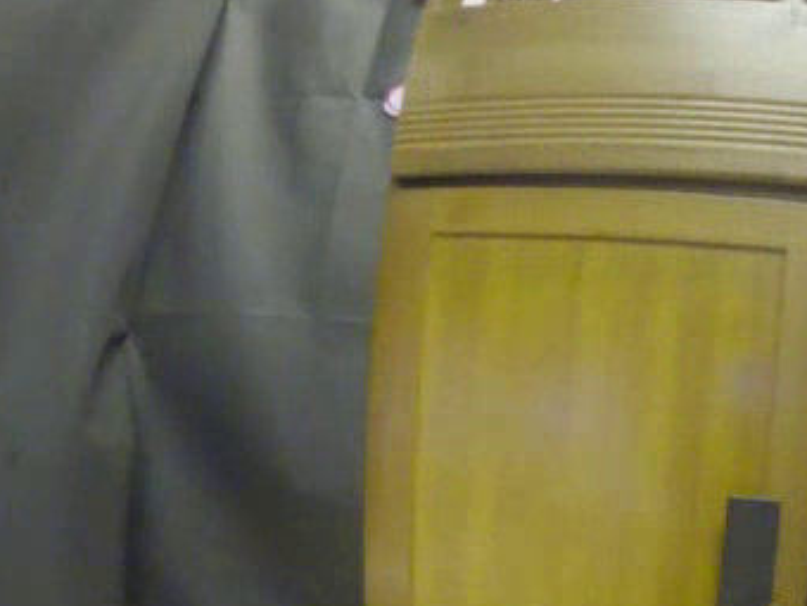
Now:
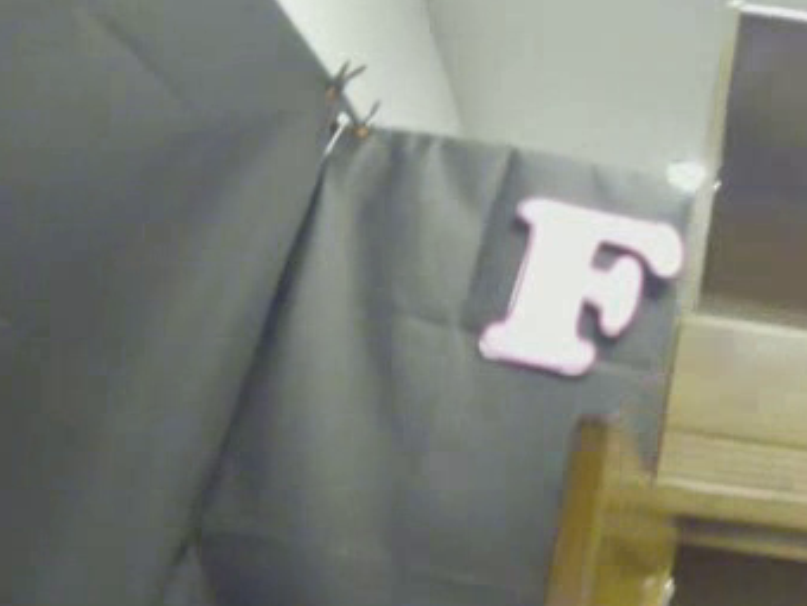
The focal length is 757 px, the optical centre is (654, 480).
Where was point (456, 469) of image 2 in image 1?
[368, 228]
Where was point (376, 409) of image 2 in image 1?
[289, 186]
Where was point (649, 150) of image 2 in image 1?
out of view
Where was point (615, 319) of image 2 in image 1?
hidden
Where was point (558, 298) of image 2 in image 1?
hidden
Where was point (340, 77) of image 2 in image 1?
out of view
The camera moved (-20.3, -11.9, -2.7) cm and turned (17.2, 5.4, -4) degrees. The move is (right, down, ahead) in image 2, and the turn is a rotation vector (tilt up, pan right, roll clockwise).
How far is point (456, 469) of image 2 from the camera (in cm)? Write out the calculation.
Same point in image 1: (368, 228)
Lens distortion: too large to triangulate
Depth ≈ 103.7 cm
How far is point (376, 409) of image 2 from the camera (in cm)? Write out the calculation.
Same point in image 1: (289, 186)
Lens distortion: too large to triangulate
Depth ≈ 102.4 cm
